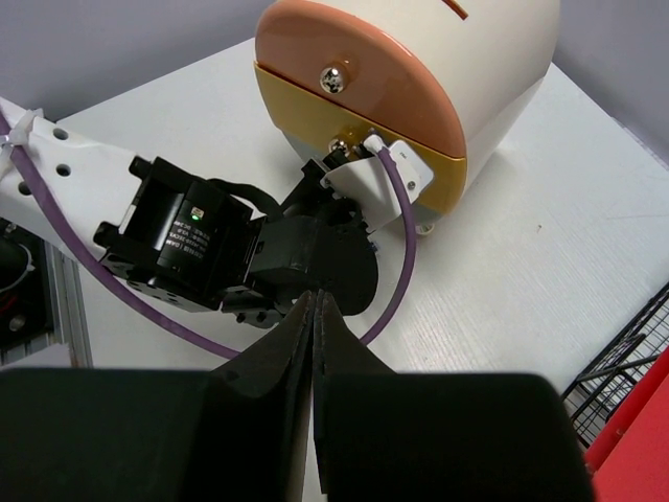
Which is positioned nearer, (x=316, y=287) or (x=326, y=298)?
(x=326, y=298)

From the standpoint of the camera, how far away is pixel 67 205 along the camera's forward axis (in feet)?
0.703

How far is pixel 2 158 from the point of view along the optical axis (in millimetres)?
201

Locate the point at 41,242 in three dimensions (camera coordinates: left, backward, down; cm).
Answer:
(39.3, -54.2, -2.0)

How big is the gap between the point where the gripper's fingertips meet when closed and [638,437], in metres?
0.137

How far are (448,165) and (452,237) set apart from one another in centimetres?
16.7

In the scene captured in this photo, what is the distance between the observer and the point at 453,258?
1.515 ft

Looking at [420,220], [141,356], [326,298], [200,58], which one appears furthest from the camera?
[200,58]

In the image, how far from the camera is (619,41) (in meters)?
0.474

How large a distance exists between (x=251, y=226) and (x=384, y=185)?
3.94 inches

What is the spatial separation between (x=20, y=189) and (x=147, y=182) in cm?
6.2

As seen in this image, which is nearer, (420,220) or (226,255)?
(226,255)

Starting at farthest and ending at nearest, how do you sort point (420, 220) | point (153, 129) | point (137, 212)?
point (153, 129), point (420, 220), point (137, 212)

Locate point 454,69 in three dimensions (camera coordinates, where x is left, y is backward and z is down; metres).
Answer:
(-0.082, -0.279, -0.129)

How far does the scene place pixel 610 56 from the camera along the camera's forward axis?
49.1 cm

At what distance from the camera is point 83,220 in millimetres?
217

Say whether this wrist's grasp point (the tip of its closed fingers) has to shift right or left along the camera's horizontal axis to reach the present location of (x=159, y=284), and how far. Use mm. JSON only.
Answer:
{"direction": "left", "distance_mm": 99}

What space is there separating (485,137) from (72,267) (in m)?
0.518

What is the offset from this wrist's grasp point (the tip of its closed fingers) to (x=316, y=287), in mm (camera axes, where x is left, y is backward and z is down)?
(4, -86, 1)

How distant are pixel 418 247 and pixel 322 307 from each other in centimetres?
36.1

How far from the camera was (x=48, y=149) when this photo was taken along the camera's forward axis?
0.698 feet

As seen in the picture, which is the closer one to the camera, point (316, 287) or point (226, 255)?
point (316, 287)

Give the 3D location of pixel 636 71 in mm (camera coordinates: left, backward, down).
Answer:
(-348, -468, -214)

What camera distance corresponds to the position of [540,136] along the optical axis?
51.4 centimetres

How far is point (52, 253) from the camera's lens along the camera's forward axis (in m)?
0.537

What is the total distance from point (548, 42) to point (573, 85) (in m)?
0.245

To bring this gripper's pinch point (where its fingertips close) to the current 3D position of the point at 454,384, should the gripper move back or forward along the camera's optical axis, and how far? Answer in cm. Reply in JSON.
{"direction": "back", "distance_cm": 11.6}
